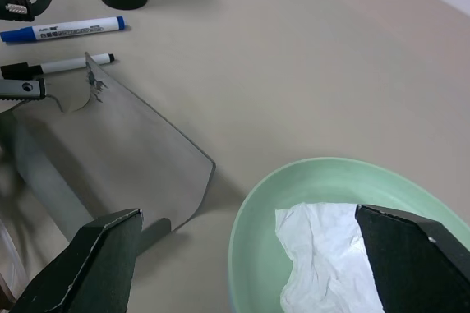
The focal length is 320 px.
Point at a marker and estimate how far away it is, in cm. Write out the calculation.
Location: (53, 31)
Endpoints: (1, 37), (124, 23)
Apparent size = sqrt((124 - 1)^2 + (37 - 23)^2) = 124 px
Real size: about 12.6 cm
Depth = focal length * real size / apparent size = 320 * 12.6 / 124 = 32.5 cm
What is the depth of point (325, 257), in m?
0.23
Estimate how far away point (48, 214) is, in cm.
22.7
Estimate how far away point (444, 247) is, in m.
0.07
